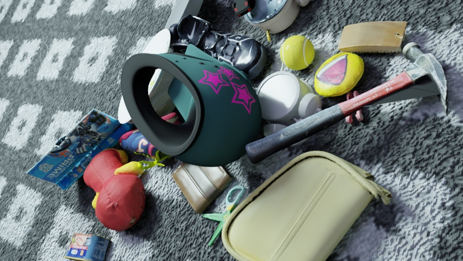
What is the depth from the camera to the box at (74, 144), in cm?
111.8
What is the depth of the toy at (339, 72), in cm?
82.1
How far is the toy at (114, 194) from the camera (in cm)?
103.7
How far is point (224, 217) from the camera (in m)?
0.860
